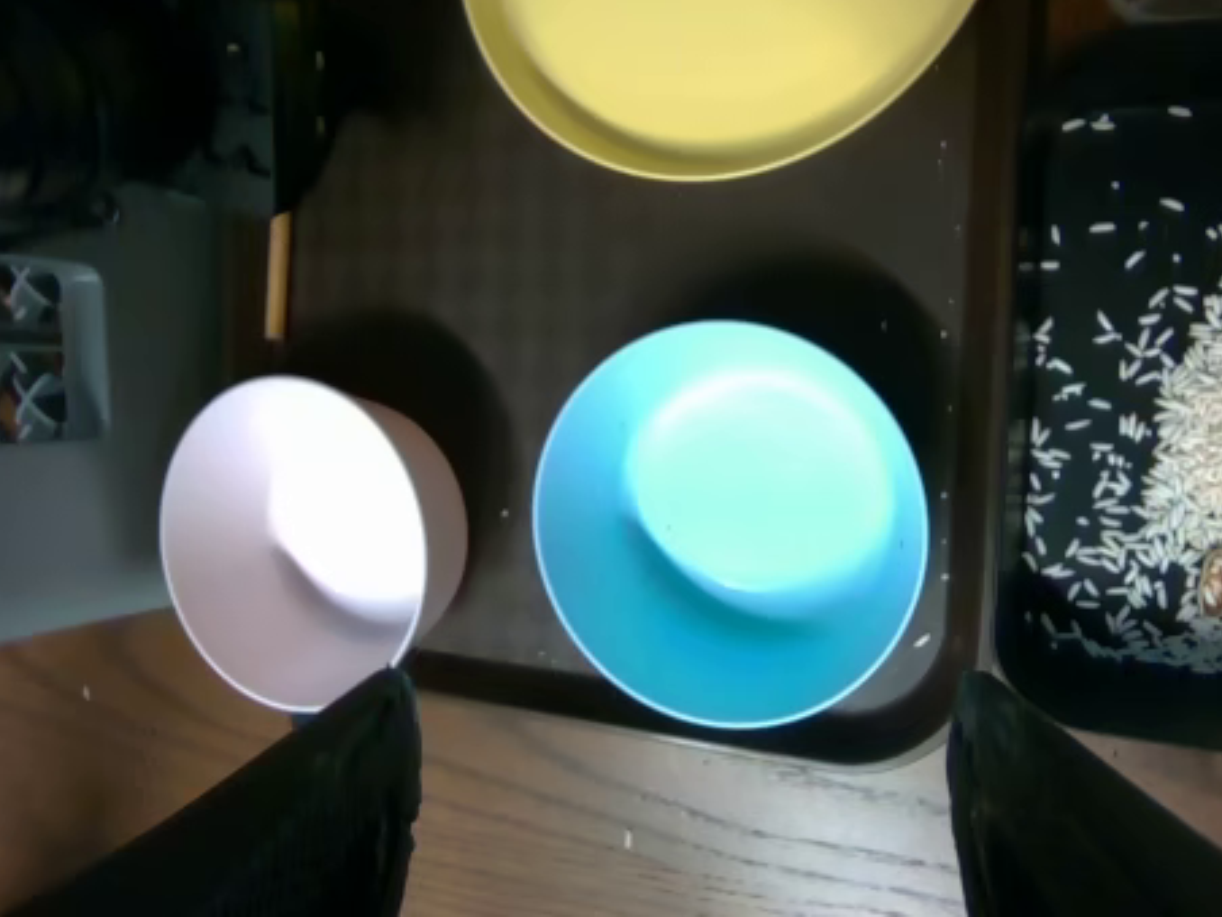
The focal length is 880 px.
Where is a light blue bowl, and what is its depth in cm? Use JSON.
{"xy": [731, 501], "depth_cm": 29.9}
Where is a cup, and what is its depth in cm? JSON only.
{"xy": [312, 509], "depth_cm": 36.1}
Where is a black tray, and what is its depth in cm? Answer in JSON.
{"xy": [498, 258], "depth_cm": 32.8}
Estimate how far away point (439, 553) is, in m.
0.307
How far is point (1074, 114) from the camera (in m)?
0.263
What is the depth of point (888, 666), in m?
0.290
